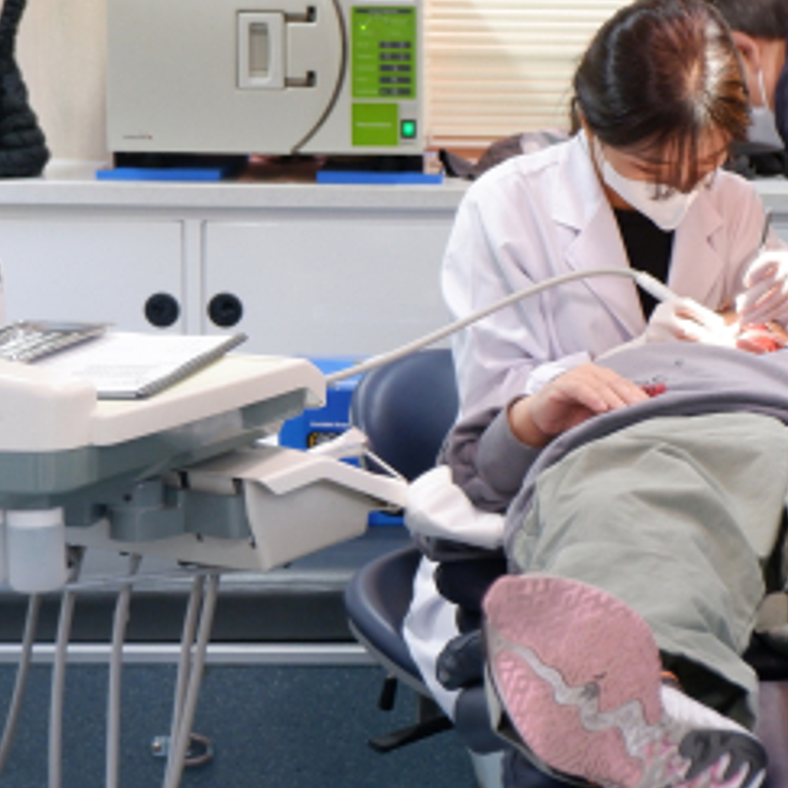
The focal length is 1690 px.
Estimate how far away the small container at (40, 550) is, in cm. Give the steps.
Edges: (36, 509), (36, 594)
Actual span ~ 6.4 cm
Span in pixels = 594 - 509 = 85 px
Distance from the camera = focal length * actual span / span in pixels = 1690 * 6.4 / 85 = 127.2 cm
